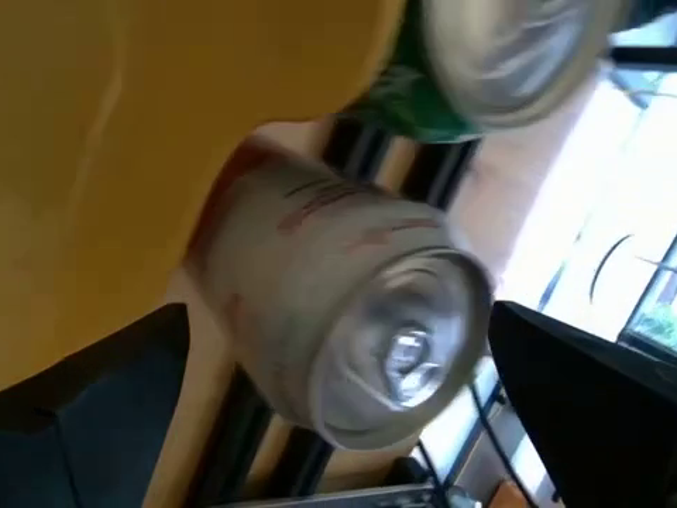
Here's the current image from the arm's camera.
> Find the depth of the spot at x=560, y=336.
9.1 cm
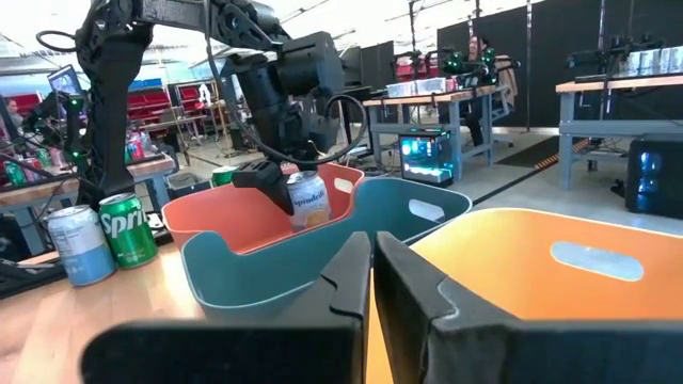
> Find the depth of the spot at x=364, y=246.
9.3 cm
